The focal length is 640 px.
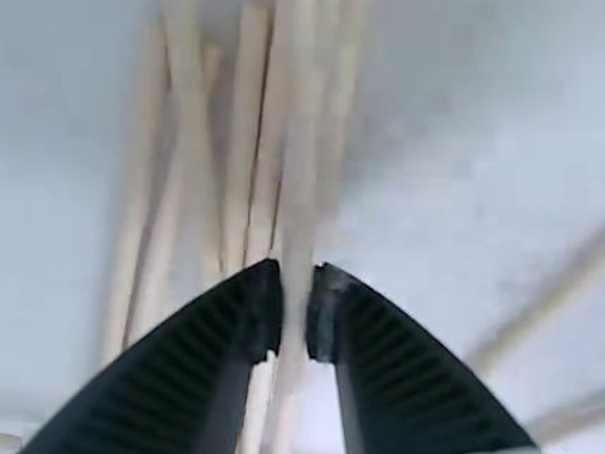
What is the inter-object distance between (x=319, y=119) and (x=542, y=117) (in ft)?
0.152

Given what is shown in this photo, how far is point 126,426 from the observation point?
9.1 cm

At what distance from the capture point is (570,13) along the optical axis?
121 mm

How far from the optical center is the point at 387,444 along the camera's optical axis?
89 mm

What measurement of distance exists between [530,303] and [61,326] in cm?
11.9

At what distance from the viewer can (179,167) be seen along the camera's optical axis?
0.465ft

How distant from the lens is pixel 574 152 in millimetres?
136

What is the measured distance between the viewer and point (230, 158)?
140mm

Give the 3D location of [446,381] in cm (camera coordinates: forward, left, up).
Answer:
(9.9, -2.2, -2.3)

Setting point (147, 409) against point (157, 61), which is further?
point (157, 61)

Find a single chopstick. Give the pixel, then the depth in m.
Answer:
(298,76), 0.126 m

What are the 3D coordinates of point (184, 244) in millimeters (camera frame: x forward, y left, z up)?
(153, 28, -4)

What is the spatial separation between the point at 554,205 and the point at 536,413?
0.066m

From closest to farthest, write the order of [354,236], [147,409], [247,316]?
[147,409], [247,316], [354,236]

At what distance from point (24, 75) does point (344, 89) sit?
66mm

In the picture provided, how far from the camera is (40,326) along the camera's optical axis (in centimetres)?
16.9

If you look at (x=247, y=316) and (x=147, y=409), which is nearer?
(x=147, y=409)

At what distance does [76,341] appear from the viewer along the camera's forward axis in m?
0.171
